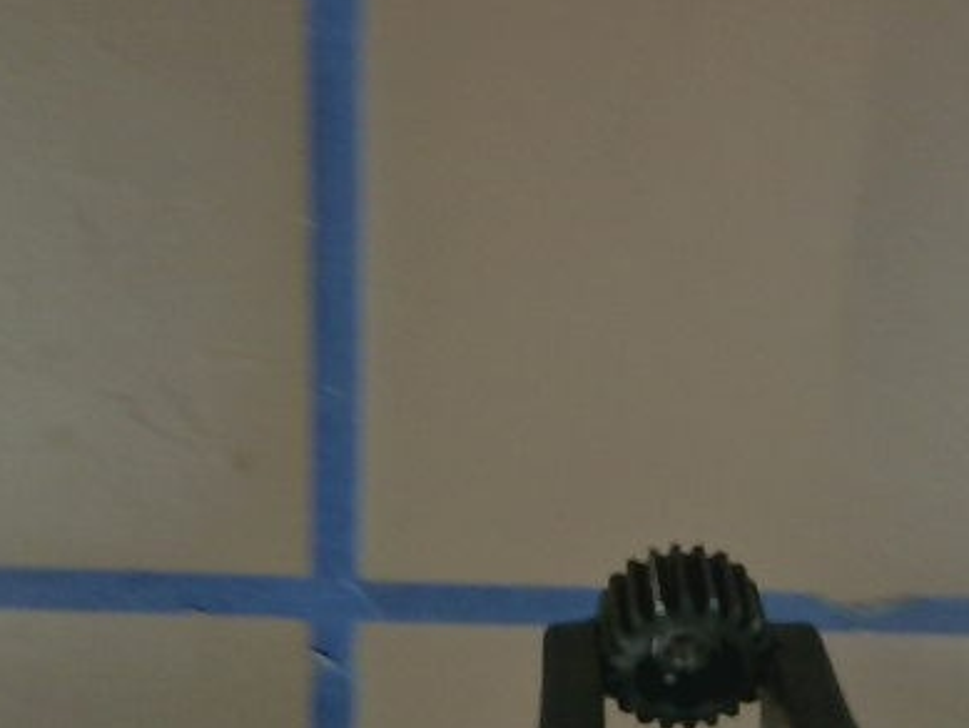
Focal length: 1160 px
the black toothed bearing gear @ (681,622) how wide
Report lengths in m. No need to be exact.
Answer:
0.02
